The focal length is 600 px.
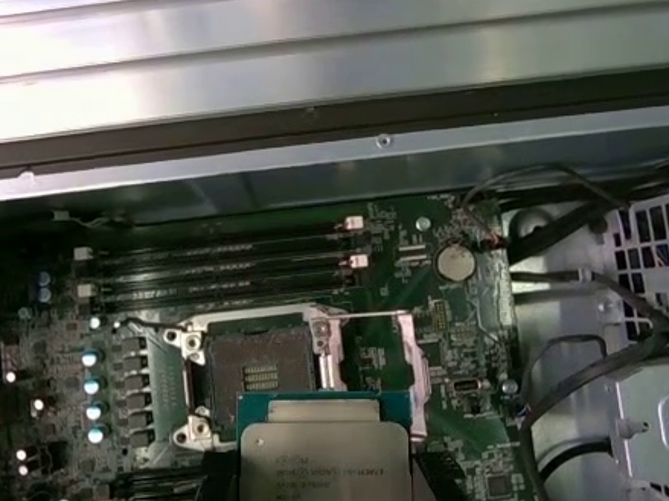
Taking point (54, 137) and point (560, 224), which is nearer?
point (54, 137)

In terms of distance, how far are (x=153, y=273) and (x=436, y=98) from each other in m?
0.201

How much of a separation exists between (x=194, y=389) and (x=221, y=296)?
0.053 metres

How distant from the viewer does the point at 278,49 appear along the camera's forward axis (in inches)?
14.50

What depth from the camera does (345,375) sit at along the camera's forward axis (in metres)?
0.332

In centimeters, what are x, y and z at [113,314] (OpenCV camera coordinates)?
(-12.3, 3.6, 32.7)

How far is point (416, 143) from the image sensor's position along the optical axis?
193 millimetres

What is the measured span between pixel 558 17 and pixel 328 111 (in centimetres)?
24.9

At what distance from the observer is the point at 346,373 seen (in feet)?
1.093

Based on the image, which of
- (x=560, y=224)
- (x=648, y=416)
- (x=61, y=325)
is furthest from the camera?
(x=560, y=224)

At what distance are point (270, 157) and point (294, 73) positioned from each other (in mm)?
195

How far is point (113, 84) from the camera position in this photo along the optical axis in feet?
1.186

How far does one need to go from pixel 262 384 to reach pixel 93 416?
0.093 meters

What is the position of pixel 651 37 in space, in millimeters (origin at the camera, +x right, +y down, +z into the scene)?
(190, -128, 372)

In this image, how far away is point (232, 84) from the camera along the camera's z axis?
14.37 inches

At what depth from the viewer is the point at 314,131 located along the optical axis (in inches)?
7.49

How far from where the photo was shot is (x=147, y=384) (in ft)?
1.066

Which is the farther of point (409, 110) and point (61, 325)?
point (61, 325)

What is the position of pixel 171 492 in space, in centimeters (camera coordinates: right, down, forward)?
(-8.8, 13.1, 32.0)

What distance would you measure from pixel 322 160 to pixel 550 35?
0.249 m

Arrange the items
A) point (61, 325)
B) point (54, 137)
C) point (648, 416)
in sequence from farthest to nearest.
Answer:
point (61, 325)
point (648, 416)
point (54, 137)

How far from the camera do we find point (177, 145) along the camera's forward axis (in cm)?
18.7
